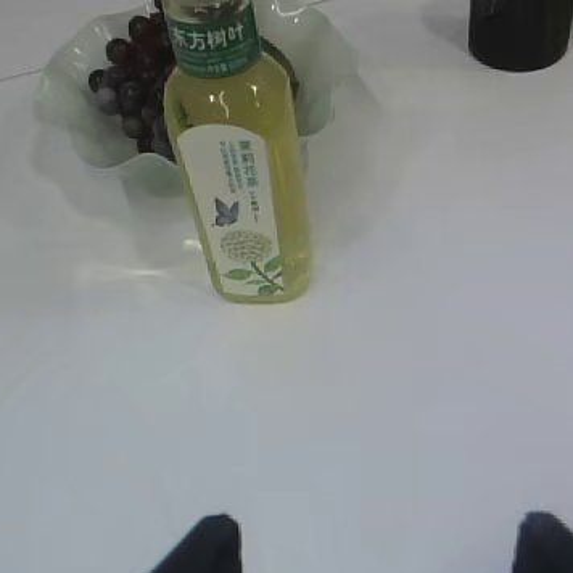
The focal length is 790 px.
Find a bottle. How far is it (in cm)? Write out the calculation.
Pixel: (229, 116)
Opposite edges: (177, 157), (299, 140)
Span in the image = √((299 − 177)² + (157 − 140)²) = 123 px
Actual span ≈ 6.3 cm
Depth = focal length × actual span / span in the image = 790 × 6.3 / 123 = 40.5 cm
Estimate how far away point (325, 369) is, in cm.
45.2
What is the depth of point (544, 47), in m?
0.62
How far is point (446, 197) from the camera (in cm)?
54.0
